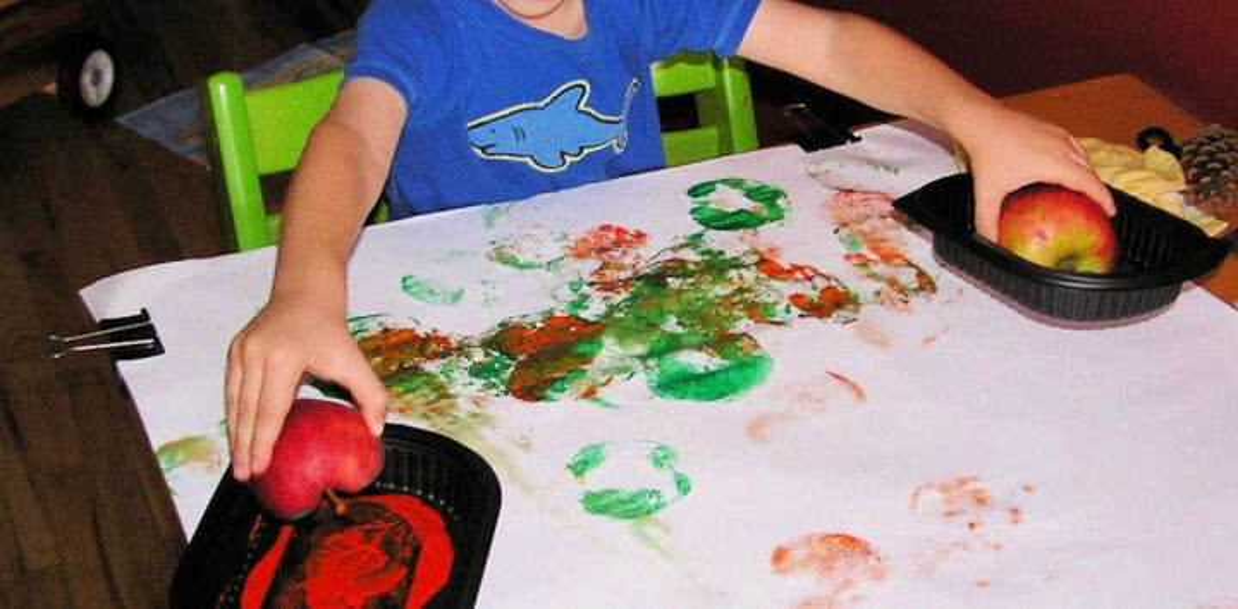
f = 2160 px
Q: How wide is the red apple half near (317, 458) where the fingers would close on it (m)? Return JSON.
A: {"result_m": 0.07}
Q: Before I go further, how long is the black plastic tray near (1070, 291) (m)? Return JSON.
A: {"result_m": 0.19}
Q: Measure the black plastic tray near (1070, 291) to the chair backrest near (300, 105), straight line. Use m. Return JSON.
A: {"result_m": 0.54}
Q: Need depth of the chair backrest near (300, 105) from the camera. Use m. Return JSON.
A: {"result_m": 1.46}
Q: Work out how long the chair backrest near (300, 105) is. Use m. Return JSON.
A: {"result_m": 0.36}
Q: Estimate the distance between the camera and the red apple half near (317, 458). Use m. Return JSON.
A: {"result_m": 1.12}
